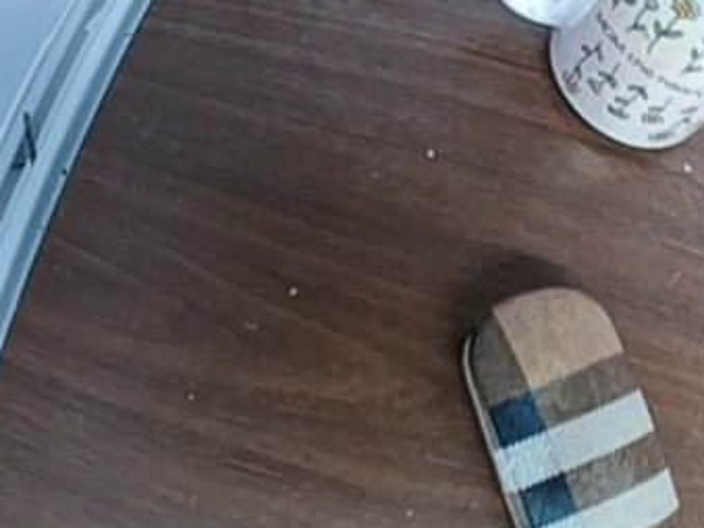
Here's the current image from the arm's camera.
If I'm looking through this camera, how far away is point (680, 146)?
approximately 320mm
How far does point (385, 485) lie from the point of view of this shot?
approximately 269mm
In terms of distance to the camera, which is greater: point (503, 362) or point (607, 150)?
point (607, 150)
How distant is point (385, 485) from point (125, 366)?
approximately 116mm
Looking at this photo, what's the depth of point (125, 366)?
approximately 274mm
